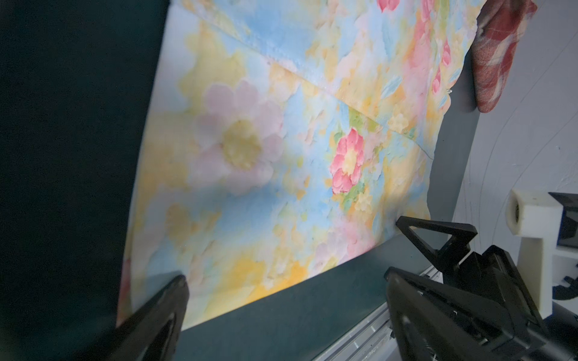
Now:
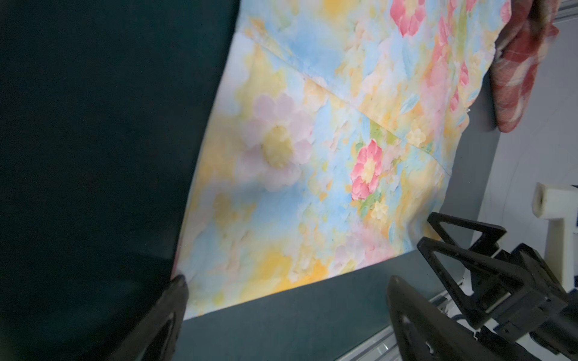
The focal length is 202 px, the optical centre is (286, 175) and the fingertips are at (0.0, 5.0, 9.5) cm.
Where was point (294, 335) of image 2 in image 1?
[275, 340]
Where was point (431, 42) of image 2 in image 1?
[413, 18]
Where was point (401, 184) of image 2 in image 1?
[384, 172]
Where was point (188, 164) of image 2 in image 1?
[121, 175]
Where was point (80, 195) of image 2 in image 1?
out of view
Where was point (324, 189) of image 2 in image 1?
[301, 186]
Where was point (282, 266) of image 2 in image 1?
[255, 273]
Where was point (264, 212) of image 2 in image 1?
[232, 220]
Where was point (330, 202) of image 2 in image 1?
[309, 198]
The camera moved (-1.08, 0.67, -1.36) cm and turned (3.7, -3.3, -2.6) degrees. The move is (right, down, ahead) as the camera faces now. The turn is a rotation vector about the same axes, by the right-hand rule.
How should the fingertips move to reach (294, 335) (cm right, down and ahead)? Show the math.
In image 1: (275, 340)
Lens distortion: small
Corrected for the turn = (275, 340) rotated by (-3.7, 3.3, 2.6) degrees = (278, 362)
Parallax in y = 362 − 335 = 27 px
Pixels from centre = 362 − 175 = 187 px
Depth = (focal length × move down − pixels from centre × move ahead) / parallax = (202 × 0.67 − 187 × (-1.36)) / 27 = (135.34 − (-254.32)) / 27 = 389.66 / 27 = 14.4 cm
Right of the camera ≈ 0.5 cm
Down from the camera ≈ 10.7 cm
Offset = (right, down, depth) − fingertips = (0.5, 10.7, 14.4) − (0.0, 5.0, 9.5) = (0.5, 5.7, 4.9) cm
If I closed now, would that point be between the fingertips? no
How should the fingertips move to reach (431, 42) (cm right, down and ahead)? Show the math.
In image 1: (413, 18)
Lens distortion: small
Corrected for the turn = (413, 18) rotated by (-3.7, 3.3, 2.6) degrees = (430, 38)
Parallax in y = 38 − 42 = -4 px, too small to triangulate
Depth by eye ≈ 18.6 cm
Right of the camera ≈ 13.4 cm
Down from the camera ≈ -11.5 cm
Offset = (right, down, depth) − fingertips = (13.4, -11.5, 18.6) − (0.0, 5.0, 9.5) = (13.4, -16.5, 9.1) cm
If I closed now, would that point be between the fingertips? no
